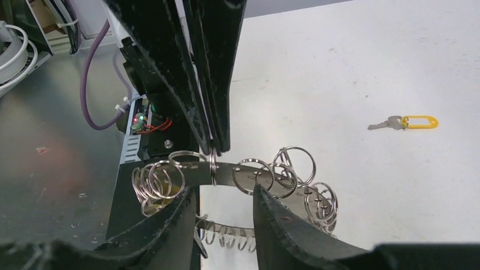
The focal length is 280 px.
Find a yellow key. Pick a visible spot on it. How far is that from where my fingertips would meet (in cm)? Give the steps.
Where the fingertips would meet: pixel (224, 193), depth ≈ 14.9 cm
Yellow key: pixel (409, 124), depth ≈ 40.1 cm
Forward = object depth - fingertip depth = 40.1 - 14.9 = 25.2 cm
Right of the fingertips ≈ 26.4 cm
Down from the fingertips ≈ -6.8 cm
Distance = √(forward² + right² + down²) = √(25.2² + 26.4² + (-6.8)²) = 37.1 cm
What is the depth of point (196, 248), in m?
0.346
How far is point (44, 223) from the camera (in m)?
0.399
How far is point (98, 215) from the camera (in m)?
0.394
